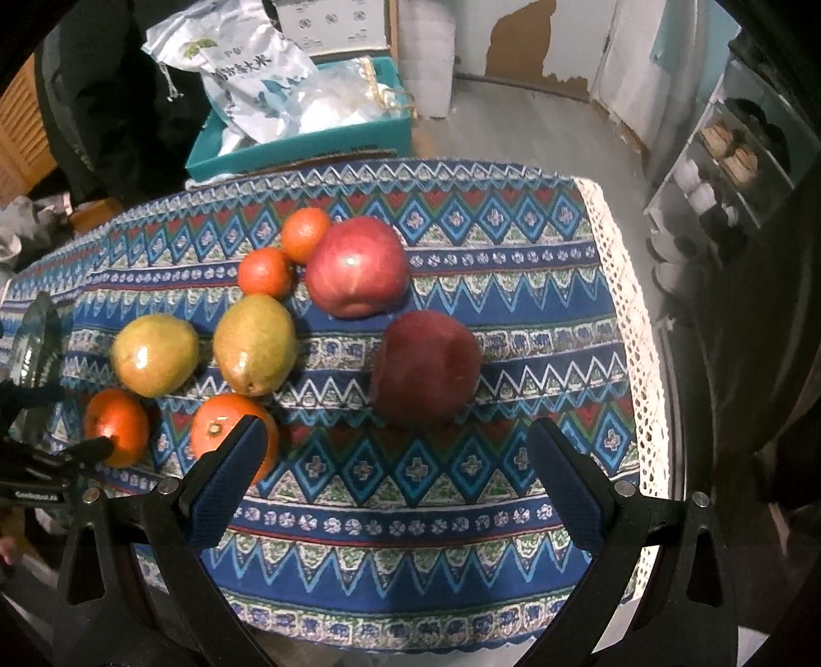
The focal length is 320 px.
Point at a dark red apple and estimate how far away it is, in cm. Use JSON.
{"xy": [357, 265], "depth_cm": 19.0}
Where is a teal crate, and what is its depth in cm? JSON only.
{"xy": [386, 133], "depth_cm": 38.0}
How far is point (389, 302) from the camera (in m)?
0.219
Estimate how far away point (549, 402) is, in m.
0.207
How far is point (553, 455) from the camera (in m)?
0.088
